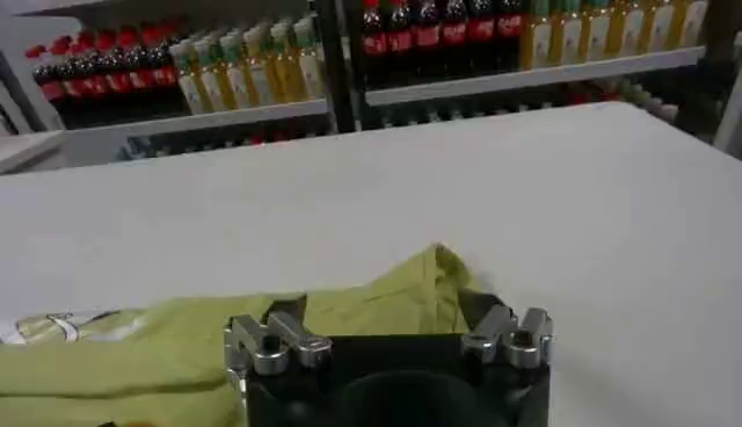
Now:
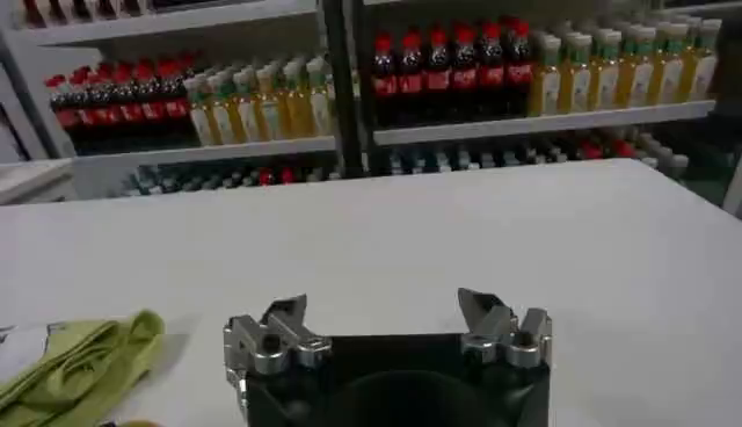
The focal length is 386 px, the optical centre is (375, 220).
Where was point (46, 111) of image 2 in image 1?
[30, 85]
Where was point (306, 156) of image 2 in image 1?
[298, 120]
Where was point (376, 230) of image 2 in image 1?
[371, 178]
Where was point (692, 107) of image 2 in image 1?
[683, 54]
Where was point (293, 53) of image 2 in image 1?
[280, 15]
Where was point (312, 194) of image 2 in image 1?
[307, 150]
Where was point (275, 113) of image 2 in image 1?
[264, 77]
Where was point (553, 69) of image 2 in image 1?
[544, 20]
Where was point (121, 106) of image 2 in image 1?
[106, 75]
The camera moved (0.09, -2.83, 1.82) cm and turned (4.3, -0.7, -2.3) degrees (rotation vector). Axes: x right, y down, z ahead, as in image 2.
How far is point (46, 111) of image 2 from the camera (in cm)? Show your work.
Match in image 1: (30, 85)
Lens distortion: small
Without the rotation = (30, 85) rotated by (-4.3, 0.7, 2.3) degrees = (51, 105)
Parallax in y = 105 - 111 = -6 px, too small to triangulate
Depth: about 179.5 cm
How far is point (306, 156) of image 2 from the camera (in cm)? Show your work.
Match in image 1: (298, 120)
Lens distortion: small
Without the rotation = (298, 120) rotated by (-4.3, 0.7, 2.3) degrees = (308, 148)
Parallax in y = 148 - 156 = -8 px, too small to triangulate
Depth: about 133.4 cm
